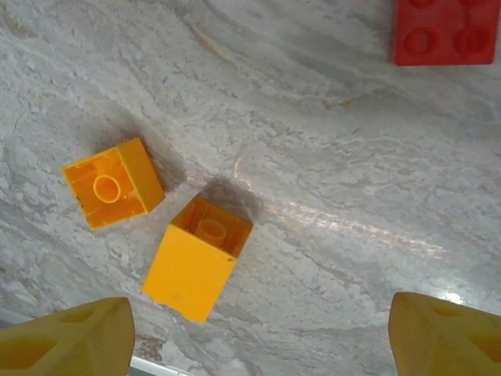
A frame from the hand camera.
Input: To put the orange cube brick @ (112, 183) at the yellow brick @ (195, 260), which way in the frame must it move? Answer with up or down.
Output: Down.
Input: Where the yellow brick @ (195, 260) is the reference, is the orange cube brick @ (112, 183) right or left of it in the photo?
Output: Left.
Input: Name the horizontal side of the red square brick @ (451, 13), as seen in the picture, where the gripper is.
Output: Left.
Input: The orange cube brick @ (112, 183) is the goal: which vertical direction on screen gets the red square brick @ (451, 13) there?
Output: Down.
